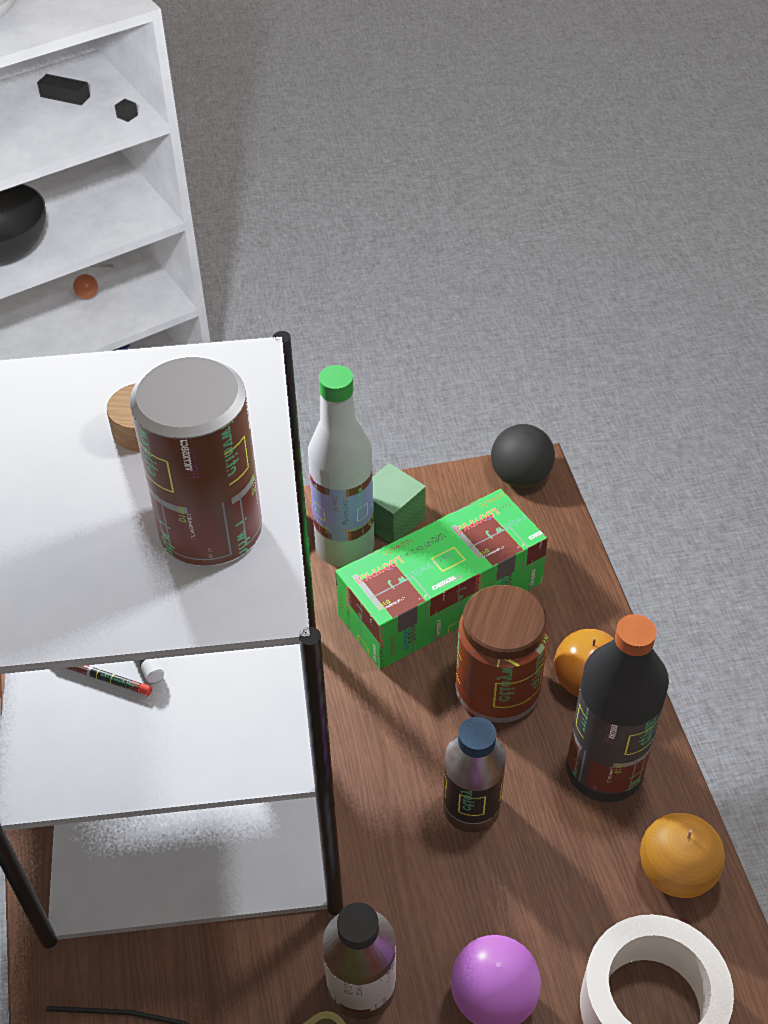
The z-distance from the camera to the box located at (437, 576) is 1.19 m.
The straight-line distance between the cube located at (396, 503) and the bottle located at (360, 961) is 0.48 m.
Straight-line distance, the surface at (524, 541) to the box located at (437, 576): 0.09 m.
